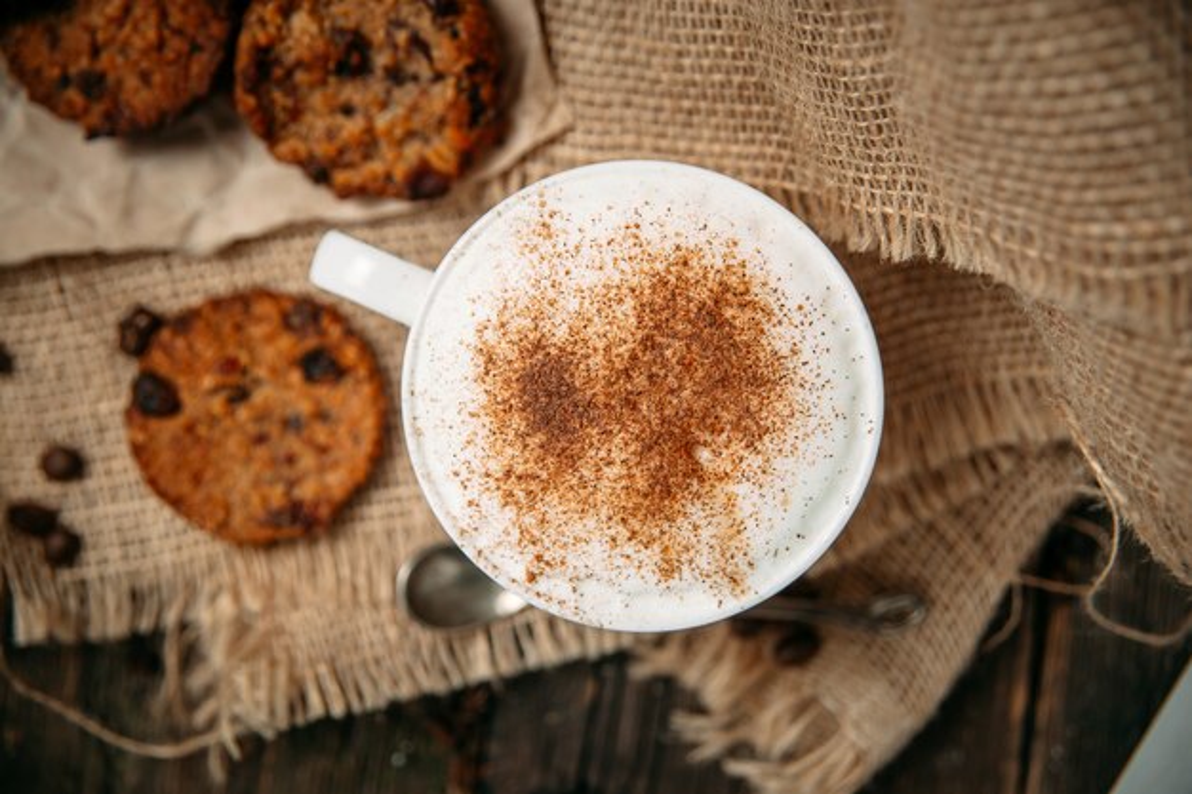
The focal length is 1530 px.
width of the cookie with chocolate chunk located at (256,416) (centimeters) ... 6.4
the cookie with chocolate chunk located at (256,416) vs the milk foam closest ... milk foam
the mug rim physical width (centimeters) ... 9.4
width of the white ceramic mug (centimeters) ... 11.7
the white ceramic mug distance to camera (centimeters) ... 30.3
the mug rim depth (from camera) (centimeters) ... 29.8
